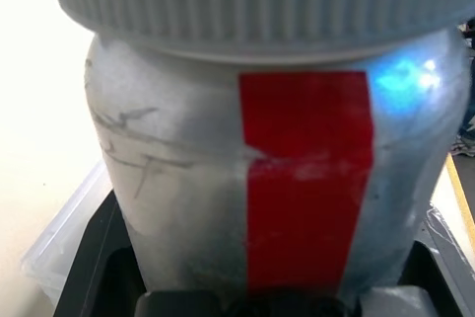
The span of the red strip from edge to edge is 1.6 centimeters.
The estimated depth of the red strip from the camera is 4.9 centimeters.
